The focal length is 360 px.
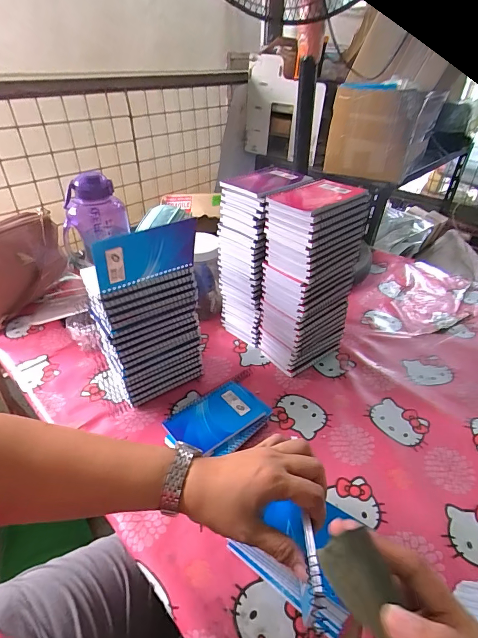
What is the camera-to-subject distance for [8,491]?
284 millimetres

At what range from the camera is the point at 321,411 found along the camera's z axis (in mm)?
556

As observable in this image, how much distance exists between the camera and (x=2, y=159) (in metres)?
0.748

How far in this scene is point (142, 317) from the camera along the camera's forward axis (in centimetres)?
49.0

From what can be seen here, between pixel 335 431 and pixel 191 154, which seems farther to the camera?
pixel 191 154

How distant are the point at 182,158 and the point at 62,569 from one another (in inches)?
40.65

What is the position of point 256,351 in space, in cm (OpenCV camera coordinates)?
(3.3, 6.1, 66.9)

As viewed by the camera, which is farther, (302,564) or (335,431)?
(335,431)

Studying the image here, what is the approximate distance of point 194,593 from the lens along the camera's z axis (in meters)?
0.371

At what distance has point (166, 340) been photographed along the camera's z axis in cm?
53.4

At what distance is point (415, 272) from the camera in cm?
89.3

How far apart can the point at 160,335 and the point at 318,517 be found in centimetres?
32.4

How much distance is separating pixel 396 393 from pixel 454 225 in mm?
1588

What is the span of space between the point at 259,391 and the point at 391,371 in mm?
241

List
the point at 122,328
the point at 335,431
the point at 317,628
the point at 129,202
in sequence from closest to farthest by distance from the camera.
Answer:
the point at 317,628
the point at 122,328
the point at 335,431
the point at 129,202

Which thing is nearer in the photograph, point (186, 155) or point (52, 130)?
point (52, 130)

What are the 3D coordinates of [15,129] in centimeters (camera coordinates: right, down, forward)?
(-46.4, -39.3, 74.1)

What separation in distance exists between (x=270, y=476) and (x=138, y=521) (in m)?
0.221

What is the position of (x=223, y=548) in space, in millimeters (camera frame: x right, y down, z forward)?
(-18, 256, 399)

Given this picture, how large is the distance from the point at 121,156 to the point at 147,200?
14.5 centimetres

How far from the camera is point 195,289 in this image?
51.3cm

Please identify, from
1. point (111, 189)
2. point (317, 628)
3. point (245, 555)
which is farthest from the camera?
point (111, 189)

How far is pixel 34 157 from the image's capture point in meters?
0.784
